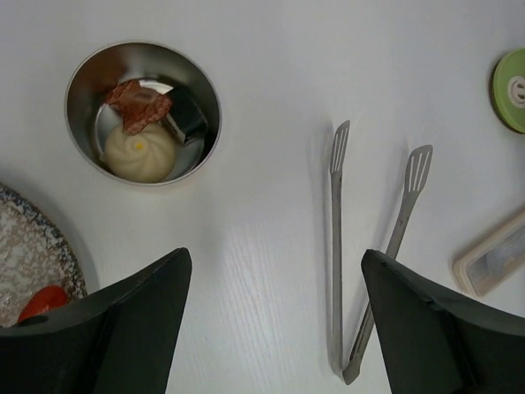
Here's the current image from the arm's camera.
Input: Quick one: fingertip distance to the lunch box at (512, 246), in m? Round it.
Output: 0.40 meters
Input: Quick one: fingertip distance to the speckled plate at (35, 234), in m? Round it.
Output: 0.24 meters
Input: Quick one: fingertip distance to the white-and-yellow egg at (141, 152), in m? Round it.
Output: 0.19 meters
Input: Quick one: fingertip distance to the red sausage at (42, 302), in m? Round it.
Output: 0.22 meters
